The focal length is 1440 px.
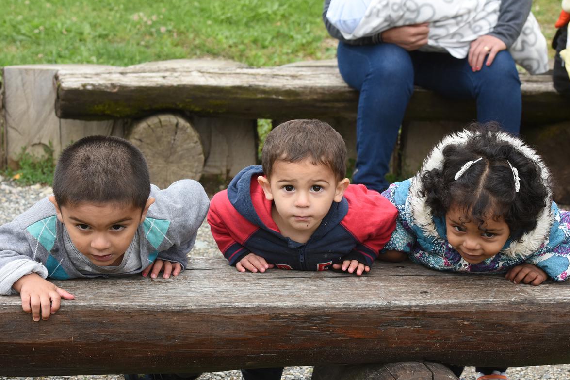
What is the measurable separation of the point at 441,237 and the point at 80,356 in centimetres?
141

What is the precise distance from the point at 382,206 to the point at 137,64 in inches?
241

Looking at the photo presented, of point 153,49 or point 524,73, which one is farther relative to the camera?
point 153,49

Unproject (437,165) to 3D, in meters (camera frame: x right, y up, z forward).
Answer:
(0.54, 0.09, 5.14)

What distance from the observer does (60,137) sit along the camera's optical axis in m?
10.3

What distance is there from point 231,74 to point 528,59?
6.42 feet

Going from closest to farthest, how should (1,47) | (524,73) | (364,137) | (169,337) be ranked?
(169,337) < (364,137) < (524,73) < (1,47)

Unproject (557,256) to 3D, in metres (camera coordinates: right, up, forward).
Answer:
(0.99, -0.24, 5.26)

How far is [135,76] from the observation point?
936 centimetres

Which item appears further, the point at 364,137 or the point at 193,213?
the point at 364,137

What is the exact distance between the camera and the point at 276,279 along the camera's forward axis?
506 cm

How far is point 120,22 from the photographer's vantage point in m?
14.4

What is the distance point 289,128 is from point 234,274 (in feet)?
1.84

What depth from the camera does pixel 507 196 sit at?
4726mm

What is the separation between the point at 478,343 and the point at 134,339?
120cm

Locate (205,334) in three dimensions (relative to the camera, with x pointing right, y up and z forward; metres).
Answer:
(-0.26, -0.46, 4.65)

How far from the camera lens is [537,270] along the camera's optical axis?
209 inches

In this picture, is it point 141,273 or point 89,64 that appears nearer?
point 141,273

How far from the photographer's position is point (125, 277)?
16.3 ft

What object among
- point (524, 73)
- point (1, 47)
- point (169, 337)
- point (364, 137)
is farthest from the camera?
point (1, 47)

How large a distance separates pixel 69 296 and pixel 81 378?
200cm

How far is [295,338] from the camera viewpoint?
187 inches

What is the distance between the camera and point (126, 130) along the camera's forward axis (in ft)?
32.9
